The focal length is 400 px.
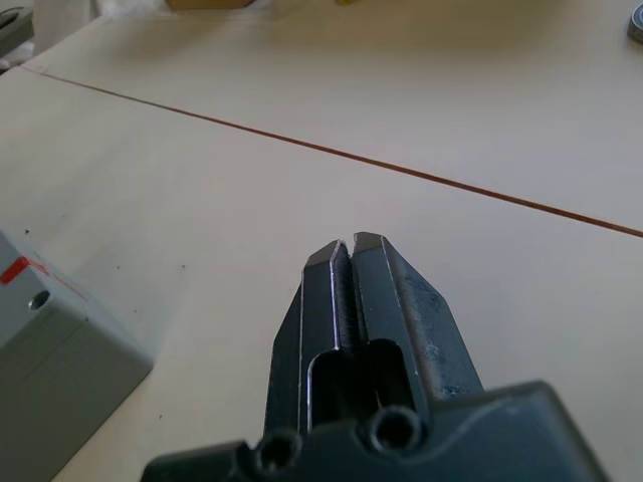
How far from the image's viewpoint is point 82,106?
369 millimetres

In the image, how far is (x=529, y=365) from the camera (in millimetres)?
109

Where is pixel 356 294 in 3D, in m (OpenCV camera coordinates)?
(0.007, 0.011, 0.073)

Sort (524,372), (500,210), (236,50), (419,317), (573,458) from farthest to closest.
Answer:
(236,50) > (500,210) > (524,372) > (419,317) > (573,458)

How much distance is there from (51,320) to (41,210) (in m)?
0.193

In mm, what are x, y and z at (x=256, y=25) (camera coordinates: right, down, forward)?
(-60, -196, 363)

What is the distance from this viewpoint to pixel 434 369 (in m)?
0.056

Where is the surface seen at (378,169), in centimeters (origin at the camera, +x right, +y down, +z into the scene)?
(2.7, -3.2, 18.7)

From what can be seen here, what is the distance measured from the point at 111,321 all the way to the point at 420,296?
0.392 ft

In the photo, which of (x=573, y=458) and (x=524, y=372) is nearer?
(x=573, y=458)

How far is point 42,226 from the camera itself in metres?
0.251

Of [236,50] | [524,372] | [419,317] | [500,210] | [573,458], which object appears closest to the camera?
[573,458]

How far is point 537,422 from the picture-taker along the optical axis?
0.149 ft

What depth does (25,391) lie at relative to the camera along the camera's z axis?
0.378 feet

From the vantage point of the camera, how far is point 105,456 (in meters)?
0.136

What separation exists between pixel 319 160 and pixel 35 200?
0.216 meters

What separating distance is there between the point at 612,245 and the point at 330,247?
102 millimetres

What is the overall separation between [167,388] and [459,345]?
0.121 m

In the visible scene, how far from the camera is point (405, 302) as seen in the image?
6.6 cm

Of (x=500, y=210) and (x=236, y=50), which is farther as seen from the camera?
(x=236, y=50)

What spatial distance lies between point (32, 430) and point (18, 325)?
0.039 meters

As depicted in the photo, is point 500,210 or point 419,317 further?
point 500,210

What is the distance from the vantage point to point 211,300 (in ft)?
0.524
